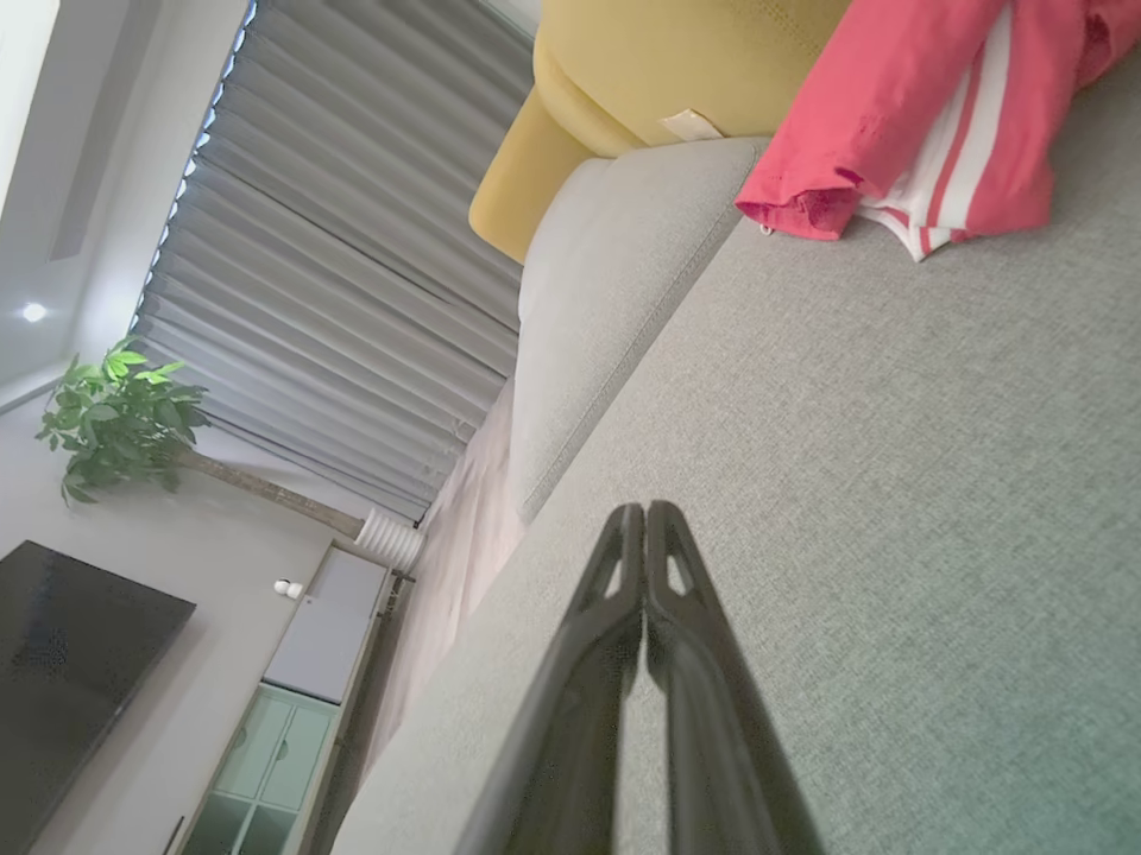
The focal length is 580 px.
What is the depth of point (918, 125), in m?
0.182
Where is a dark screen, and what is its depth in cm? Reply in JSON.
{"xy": [10, 689], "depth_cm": 191.7}
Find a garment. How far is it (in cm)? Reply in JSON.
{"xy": [924, 108], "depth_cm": 18.0}
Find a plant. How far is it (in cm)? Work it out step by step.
Location: (121, 420)
Edges: (84, 501), (153, 366)
Size in pixels = sqrt((153 - 84)^2 + (501 - 366)^2) = 152 px
Real size ≈ 78.3 cm
Depth = focal length * real size / size in pixels = 580 * 78.3 / 152 = 298.8 cm
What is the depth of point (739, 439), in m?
0.256
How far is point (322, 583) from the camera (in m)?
2.858
